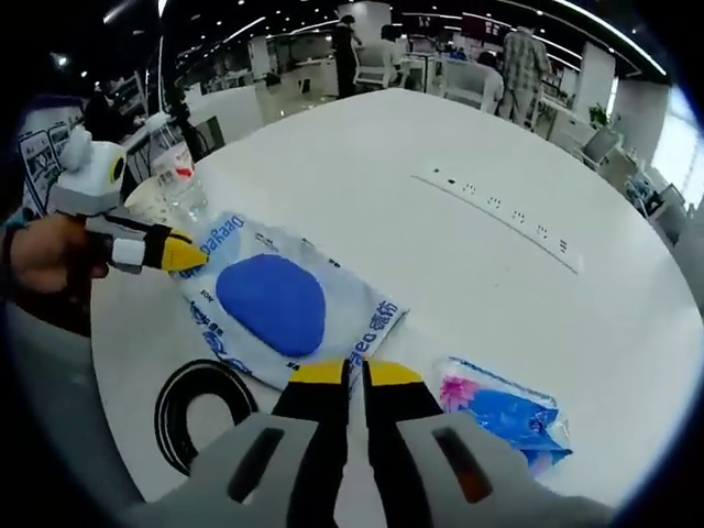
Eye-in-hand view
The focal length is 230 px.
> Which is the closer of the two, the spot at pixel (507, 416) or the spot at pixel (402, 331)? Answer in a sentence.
The spot at pixel (507, 416) is the nearer one.
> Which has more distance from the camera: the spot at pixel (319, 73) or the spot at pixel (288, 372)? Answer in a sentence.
I'd go with the spot at pixel (319, 73).
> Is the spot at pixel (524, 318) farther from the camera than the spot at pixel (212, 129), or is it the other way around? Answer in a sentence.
I think the spot at pixel (212, 129).
